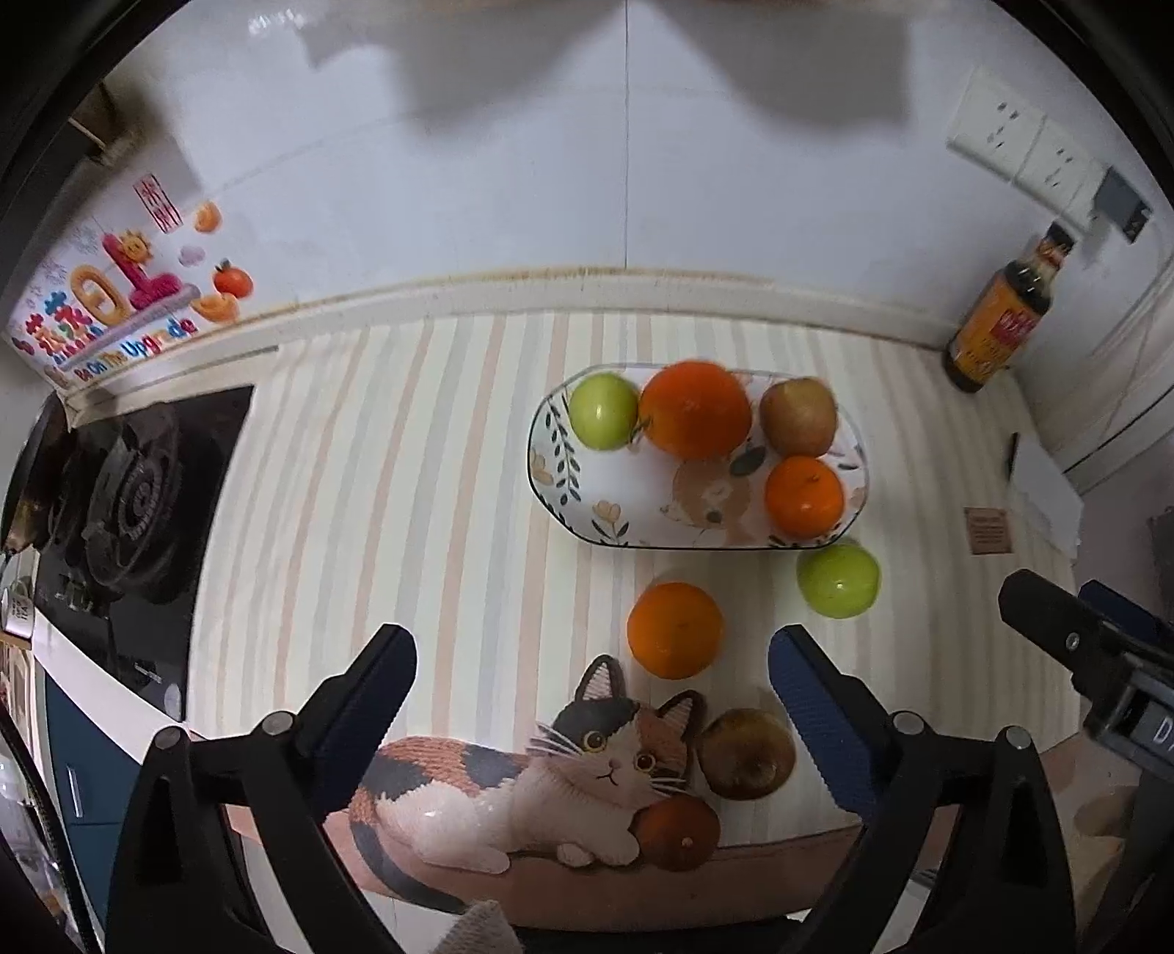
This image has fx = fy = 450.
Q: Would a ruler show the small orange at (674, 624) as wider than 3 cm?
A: Yes
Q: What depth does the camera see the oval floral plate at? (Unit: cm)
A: 33.3 cm
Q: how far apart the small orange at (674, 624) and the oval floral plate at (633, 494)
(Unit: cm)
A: 11.0 cm
